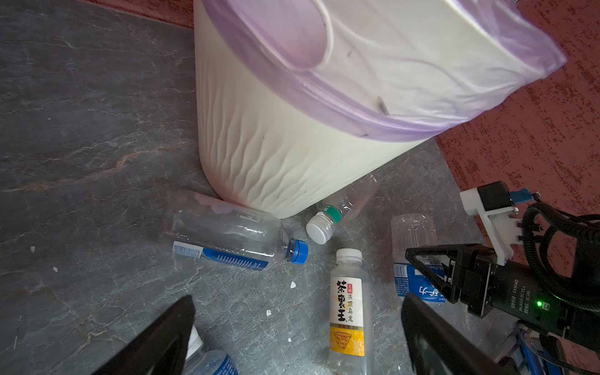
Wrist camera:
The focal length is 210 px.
If the photo is revealed on screen with a downward wipe, which of the white-capped bottle near 351,323 or the blue-capped bottle near 238,236 shows up first?
=> the blue-capped bottle
To place a cup beside the blue-capped bottle near 238,236 on the side away from the white-capped bottle near 351,323, should it go right or left of the blue-capped bottle near 238,236 in the image?
=> left
Counting pixel columns from the left edge, does the white-capped bottle near 351,323 sit in a lower-numbered column than the blue-capped bottle near 238,236?
=> no
